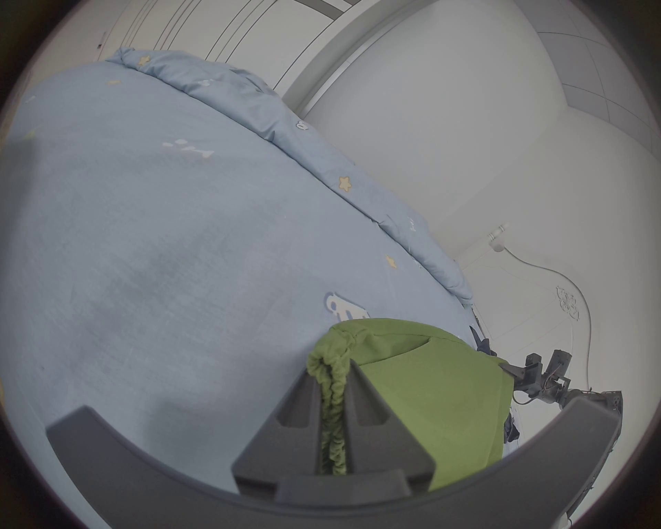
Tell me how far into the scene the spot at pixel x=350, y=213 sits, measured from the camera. The spot at pixel x=350, y=213 sits 330 mm from the camera.
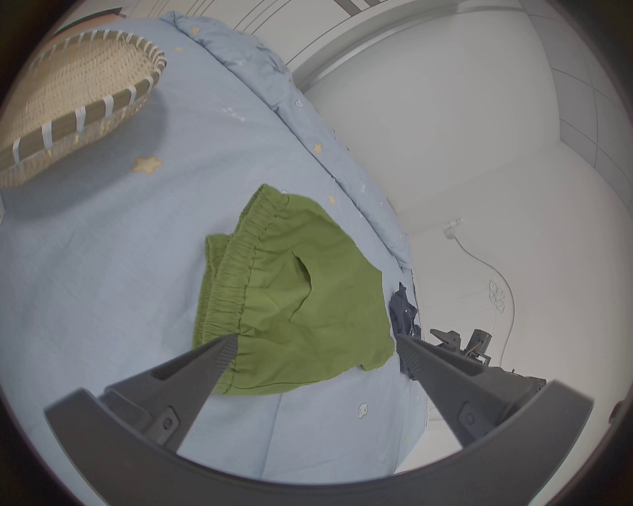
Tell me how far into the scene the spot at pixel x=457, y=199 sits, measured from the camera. The spot at pixel x=457, y=199 sits 1345 mm from the camera.
